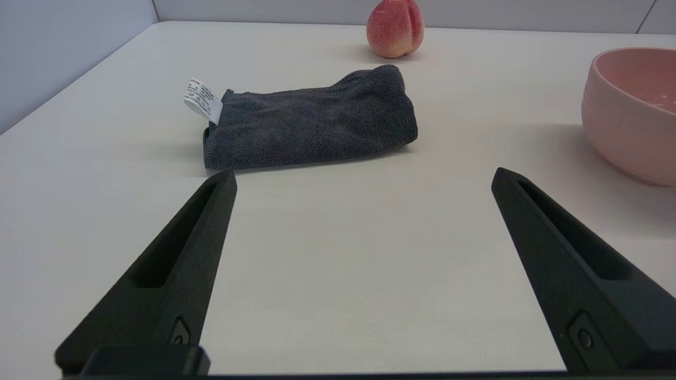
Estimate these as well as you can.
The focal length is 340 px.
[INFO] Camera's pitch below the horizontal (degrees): 42
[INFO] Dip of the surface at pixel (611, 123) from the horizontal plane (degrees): 72
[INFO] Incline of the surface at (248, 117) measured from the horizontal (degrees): 8
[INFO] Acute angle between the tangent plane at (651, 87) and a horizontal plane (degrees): 79
